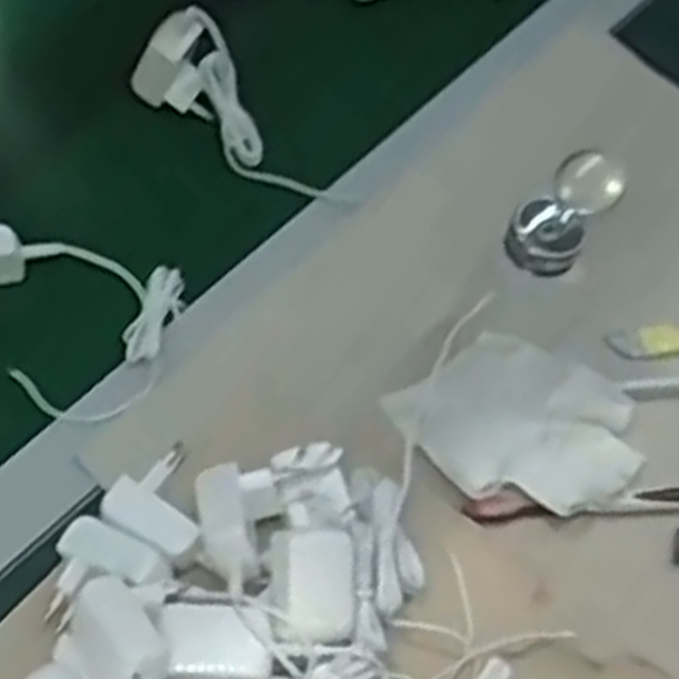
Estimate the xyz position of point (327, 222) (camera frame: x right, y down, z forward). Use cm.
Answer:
(-0.8, -7.7, 77.1)

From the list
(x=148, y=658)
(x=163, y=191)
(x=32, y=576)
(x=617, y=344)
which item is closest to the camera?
(x=148, y=658)

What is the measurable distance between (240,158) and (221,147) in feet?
0.054

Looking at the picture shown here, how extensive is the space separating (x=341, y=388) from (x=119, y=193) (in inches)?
8.74

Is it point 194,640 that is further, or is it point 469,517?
point 469,517

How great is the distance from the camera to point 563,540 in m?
0.661

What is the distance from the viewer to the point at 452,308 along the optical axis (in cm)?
76.3

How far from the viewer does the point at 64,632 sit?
0.571 m

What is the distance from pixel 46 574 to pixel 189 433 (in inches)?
5.03

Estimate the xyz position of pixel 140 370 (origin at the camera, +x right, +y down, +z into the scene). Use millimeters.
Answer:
(-120, 19, 678)

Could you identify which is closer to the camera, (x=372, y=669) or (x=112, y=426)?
(x=372, y=669)

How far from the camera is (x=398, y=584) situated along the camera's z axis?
61.2 centimetres

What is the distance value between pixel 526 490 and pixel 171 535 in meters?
0.208

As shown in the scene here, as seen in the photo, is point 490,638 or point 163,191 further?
point 163,191

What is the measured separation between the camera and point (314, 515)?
623mm

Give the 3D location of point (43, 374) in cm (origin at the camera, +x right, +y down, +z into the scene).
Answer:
(-18.0, 2.1, 67.5)

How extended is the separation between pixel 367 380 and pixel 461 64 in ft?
0.920

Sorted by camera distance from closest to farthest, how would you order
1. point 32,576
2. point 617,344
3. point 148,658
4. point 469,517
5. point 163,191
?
point 148,658 < point 32,576 < point 469,517 < point 617,344 < point 163,191

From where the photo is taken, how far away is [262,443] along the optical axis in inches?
26.98

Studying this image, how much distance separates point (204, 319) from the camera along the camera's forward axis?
700 millimetres

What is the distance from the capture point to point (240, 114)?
30.76 inches

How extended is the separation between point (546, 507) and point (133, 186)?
384 mm

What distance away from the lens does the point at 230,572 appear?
1.920 ft
